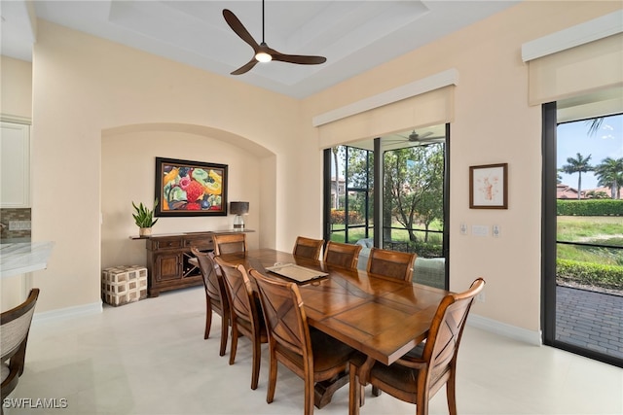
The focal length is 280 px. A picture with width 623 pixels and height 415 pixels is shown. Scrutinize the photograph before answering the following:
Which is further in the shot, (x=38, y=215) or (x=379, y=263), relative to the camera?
(x=38, y=215)

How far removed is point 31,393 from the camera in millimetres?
2002

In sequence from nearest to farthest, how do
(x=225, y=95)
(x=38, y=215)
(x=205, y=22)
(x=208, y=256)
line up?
(x=208, y=256), (x=38, y=215), (x=205, y=22), (x=225, y=95)

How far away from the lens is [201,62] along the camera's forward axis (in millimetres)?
4102

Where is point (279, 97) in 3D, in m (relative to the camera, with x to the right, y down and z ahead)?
(-0.59, -2.04, 5.25)

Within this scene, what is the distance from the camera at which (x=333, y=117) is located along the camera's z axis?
4.74m

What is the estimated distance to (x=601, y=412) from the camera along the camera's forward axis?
1.83 m

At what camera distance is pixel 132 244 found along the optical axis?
4.28 m

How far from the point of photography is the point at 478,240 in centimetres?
312

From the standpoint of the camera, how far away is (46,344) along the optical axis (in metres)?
2.67

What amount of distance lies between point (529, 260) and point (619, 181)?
3.19 ft

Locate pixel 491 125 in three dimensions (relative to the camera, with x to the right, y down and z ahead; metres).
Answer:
(1.91, -0.87, 3.01)

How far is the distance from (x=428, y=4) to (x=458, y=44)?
645mm

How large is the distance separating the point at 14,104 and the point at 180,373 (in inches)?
149

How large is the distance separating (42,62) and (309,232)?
13.7 ft

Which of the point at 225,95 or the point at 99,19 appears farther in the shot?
the point at 225,95

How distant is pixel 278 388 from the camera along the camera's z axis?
6.80 ft

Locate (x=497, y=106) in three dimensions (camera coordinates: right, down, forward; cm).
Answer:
(195, -106, 296)

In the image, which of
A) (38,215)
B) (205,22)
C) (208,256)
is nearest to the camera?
(208,256)

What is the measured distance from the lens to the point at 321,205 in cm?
510

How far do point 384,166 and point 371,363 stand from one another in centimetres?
322

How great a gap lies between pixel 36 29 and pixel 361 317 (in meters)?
4.43

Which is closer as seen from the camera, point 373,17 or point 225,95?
point 373,17
